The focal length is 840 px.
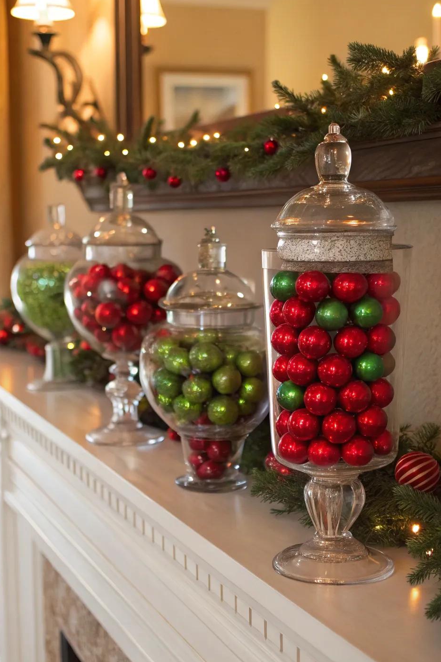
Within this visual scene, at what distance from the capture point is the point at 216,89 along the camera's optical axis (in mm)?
1534

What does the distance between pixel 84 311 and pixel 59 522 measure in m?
0.47

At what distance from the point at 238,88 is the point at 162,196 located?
11.9 inches

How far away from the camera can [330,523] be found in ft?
2.67

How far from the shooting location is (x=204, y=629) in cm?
100

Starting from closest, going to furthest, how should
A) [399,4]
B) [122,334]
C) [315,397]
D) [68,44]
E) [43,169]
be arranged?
[315,397], [399,4], [122,334], [43,169], [68,44]

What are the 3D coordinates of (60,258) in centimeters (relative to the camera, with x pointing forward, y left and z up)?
(174, 33, 15)

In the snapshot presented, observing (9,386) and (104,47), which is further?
(104,47)

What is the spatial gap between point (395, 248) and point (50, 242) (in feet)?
3.75

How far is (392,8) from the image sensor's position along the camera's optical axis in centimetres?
108

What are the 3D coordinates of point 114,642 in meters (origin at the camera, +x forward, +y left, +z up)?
(1.44, 0.18, -0.53)

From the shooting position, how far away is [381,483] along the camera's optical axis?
90 centimetres

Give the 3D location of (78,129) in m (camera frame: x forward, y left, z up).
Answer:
(2.09, 0.35, 0.50)

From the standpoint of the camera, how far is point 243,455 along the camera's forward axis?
1121 millimetres

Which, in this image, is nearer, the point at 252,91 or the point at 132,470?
the point at 132,470

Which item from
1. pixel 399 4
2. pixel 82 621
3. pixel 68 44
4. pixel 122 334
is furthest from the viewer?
pixel 68 44

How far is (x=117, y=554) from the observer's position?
4.17 feet

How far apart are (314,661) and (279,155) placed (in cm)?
61

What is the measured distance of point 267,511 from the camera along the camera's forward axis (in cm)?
96

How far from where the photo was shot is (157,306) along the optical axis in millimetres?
1288

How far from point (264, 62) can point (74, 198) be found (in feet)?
3.71

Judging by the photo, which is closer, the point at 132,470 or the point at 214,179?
the point at 132,470

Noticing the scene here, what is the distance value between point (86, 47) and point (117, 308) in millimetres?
1209
